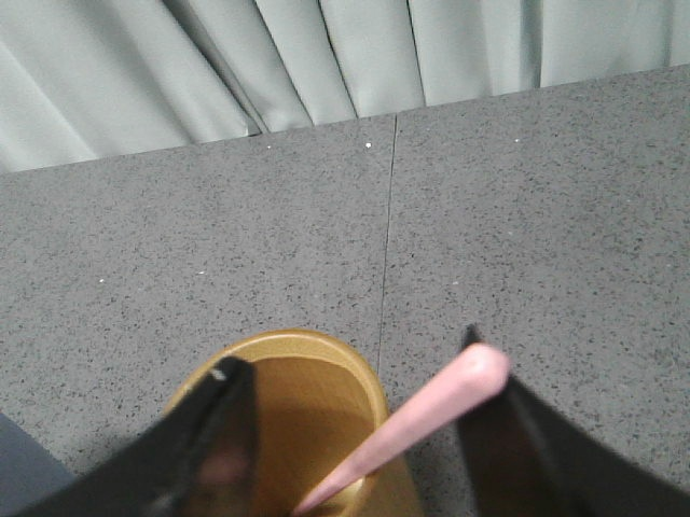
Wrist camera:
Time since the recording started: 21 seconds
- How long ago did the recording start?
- The recording started 21 seconds ago.
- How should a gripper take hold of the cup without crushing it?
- grip its sides gently
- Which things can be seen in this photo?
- cup, pink stick, dark gripper fingers, curtain, speckled surface
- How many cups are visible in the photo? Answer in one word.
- One
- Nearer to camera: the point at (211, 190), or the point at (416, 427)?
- the point at (416, 427)
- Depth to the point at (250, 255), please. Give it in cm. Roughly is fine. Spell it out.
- forty-four centimetres
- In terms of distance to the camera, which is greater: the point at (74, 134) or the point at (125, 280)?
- the point at (74, 134)
